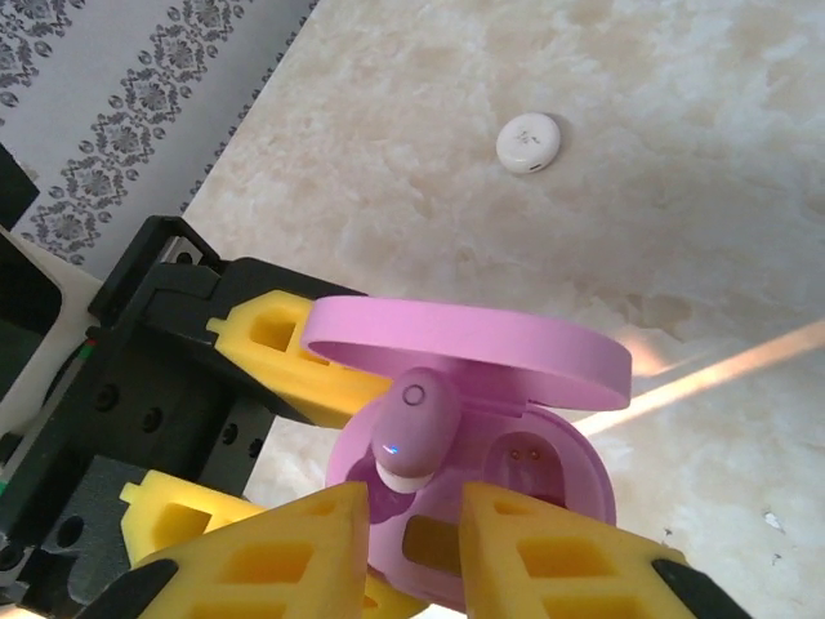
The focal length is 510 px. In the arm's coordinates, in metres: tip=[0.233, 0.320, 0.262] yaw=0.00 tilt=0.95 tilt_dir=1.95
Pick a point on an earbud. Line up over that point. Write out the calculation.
Earbud: at (415, 418)
Spot straight below the gripper: (423, 507)
Error right in the picture ≈ 0.003 m
Error up in the picture ≈ 0.015 m
Picture right, in the arm's axes = (cos(yaw), sin(yaw)) = (cos(0.00), sin(0.00)) = (1.000, 0.000)
Picture up, in the arm's axes = (-sin(yaw), cos(yaw)) = (0.000, 1.000)
Move = error right × picture right + error up × picture up = 0.003 × (1.000, 0.000) + 0.015 × (0.000, 1.000) = (0.003, 0.015) m
Target = tip + move = (0.233, 0.320) + (0.003, 0.015) = (0.236, 0.335) m
Length of the move = √(0.003² + 0.015²) = 0.015 m
Lined up to begin with (within 0.02 m)? 0.015 < 0.02, so yes
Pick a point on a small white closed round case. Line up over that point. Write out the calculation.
Small white closed round case: at (529, 143)
Spot straight below the gripper: (423, 507)
Error right in the picture ≈ -0.014 m, after correcting for the viewing angle (in raw pixels, the point is right of the landing spot)
Error up in the picture ≈ 0.268 m
Picture right, in the arm's axes = (cos(yaw), sin(yaw)) = (cos(0.00), sin(0.00)) = (1.000, 0.000)
Picture up, in the arm's axes = (-sin(yaw), cos(yaw)) = (0.000, 1.000)
Move = error right × picture right + error up × picture up = -0.014 × (1.000, 0.000) + 0.268 × (0.000, 1.000) = (-0.014, 0.268) m
Target = tip + move = (0.233, 0.320) + (-0.014, 0.268) = (0.219, 0.588) m
Length of the move = √((-0.014)² + 0.268²) = 0.268 m
Lined up to begin with (within 0.02 m)? 0.268 ≥ 0.02, so no
